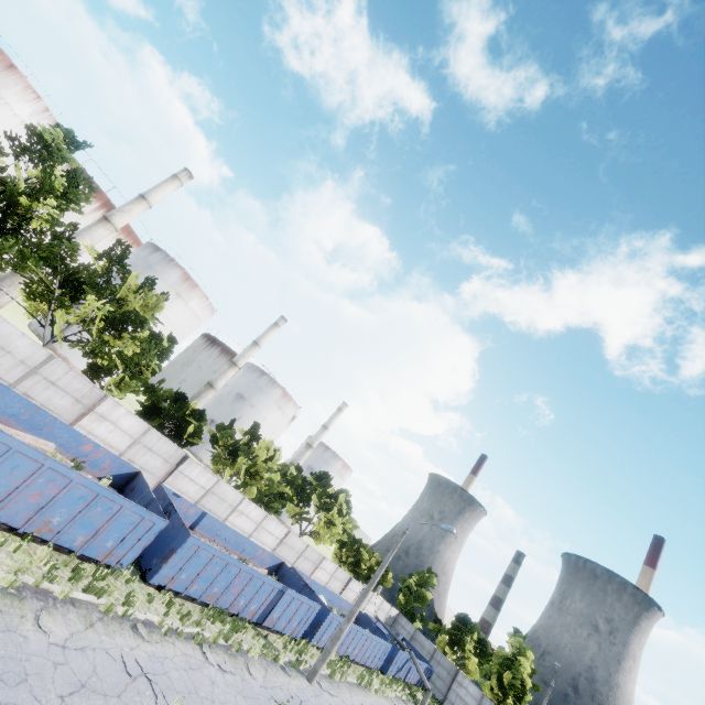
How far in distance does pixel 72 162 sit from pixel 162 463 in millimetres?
16339

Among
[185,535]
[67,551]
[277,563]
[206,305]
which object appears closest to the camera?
[67,551]

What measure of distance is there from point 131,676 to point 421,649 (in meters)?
43.1

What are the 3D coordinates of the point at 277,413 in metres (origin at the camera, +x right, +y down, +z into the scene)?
(-13.12, 10.63, 61.28)

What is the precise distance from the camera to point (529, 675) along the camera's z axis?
124ft

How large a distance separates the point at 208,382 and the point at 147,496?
4118cm

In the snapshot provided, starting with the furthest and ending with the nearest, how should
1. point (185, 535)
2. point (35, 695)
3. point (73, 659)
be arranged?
point (185, 535) > point (73, 659) > point (35, 695)

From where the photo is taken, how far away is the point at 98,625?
402 inches

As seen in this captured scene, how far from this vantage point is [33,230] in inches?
636

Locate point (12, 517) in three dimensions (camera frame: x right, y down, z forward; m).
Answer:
(-10.07, 4.88, 10.45)

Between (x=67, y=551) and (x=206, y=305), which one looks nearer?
(x=67, y=551)

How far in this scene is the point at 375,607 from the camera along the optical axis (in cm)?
4016

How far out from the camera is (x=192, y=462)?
69.1 feet

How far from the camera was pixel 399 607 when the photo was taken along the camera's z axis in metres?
45.9

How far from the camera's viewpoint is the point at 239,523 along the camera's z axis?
24.7 metres

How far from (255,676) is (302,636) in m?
9.15

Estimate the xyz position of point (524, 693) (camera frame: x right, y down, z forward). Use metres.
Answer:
(17.84, 35.27, 36.47)

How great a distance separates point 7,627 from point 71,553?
414 centimetres

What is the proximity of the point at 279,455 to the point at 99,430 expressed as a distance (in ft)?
43.7

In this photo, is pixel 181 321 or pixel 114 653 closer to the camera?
pixel 114 653

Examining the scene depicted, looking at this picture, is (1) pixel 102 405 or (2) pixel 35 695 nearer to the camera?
(2) pixel 35 695

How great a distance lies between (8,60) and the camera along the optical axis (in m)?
32.0

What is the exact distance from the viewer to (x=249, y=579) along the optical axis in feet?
56.5
